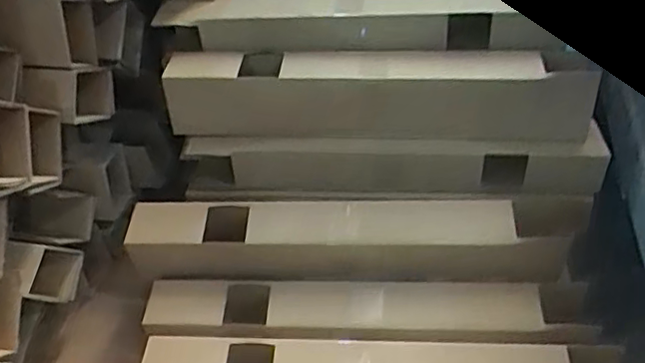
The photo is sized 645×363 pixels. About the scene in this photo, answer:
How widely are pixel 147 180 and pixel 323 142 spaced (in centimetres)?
40.7

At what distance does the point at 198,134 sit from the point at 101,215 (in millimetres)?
231

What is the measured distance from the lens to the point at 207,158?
3.454 ft

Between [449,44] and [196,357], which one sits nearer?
[196,357]

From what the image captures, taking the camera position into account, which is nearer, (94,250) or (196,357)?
(196,357)

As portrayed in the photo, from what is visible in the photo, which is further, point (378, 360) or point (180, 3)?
point (180, 3)

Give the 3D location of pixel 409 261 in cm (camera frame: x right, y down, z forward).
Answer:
(13.3, 12.2, 95.4)

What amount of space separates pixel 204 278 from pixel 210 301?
0.054 m

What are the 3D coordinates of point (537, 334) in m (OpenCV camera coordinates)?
(0.304, 0.217, 0.888)

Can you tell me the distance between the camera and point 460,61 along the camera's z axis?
988mm

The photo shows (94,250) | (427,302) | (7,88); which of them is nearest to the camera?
(7,88)

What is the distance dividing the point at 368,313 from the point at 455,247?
16.8cm

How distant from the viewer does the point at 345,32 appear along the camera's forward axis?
1.011 metres

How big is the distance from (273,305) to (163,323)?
0.169m

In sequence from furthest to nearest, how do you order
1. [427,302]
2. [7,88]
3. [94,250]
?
[94,250]
[427,302]
[7,88]

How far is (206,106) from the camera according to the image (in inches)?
39.77

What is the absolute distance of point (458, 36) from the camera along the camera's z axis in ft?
3.301

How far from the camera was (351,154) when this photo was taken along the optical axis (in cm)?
100.5

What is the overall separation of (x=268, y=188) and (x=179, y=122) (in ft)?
0.662

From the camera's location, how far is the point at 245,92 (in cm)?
98.9

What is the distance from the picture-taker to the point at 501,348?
0.875 metres

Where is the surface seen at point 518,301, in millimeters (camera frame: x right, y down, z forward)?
(294, 180, 941)

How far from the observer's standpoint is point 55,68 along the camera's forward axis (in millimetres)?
964
